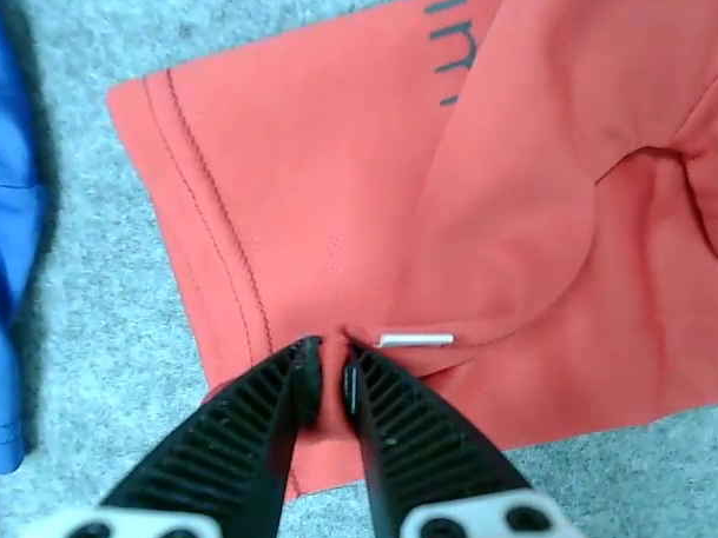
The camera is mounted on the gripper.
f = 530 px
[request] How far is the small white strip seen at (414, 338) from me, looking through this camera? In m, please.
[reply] about 0.147 m
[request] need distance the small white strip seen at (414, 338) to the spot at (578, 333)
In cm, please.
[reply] about 4.8 cm
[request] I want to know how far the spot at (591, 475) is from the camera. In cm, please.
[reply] about 19.0 cm
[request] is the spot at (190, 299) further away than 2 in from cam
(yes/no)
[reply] yes
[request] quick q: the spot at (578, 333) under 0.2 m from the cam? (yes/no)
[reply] yes
